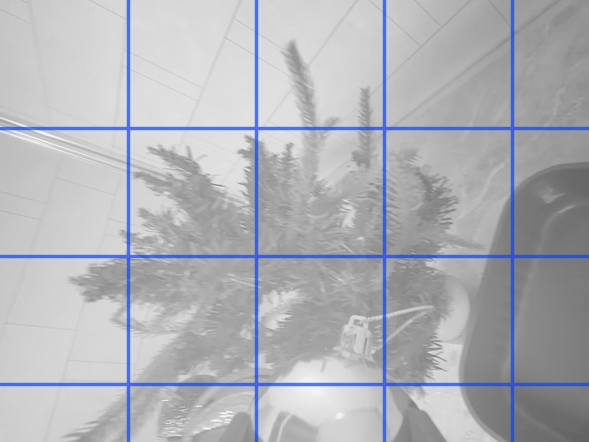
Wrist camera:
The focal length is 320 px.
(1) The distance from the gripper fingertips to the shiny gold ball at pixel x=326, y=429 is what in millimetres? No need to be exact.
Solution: Around 22 millimeters to the shiny gold ball at pixel x=326, y=429.
